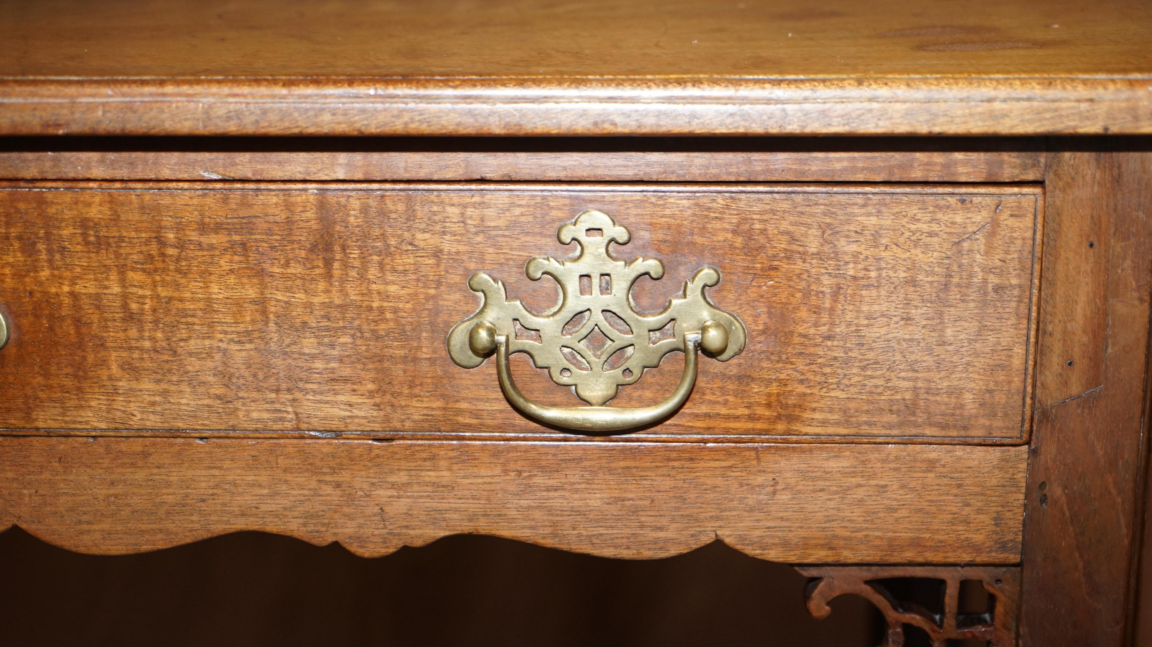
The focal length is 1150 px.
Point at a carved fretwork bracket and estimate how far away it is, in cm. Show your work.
Position in the image: (918, 612)
Edges: (808, 585), (1015, 610)
Size in pixels = sqrt((1015 - 808)**2 + (610 - 585)**2) = 209 px
Actual size ~ 7.6 cm
Depth = focal length * actual size / size in pixels = 1150 * 7.6 / 209 = 41.8 cm
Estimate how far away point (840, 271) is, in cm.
37.6
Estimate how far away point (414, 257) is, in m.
0.380
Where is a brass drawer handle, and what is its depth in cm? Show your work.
Position in the image: (596, 331)
Edges: (448, 333), (745, 331)
Size in pixels = sqrt((745 - 448)**2 + (333 - 331)**2) = 297 px
Actual size ~ 9.9 cm
Depth = focal length * actual size / size in pixels = 1150 * 9.9 / 297 = 38.3 cm
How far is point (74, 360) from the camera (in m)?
0.393
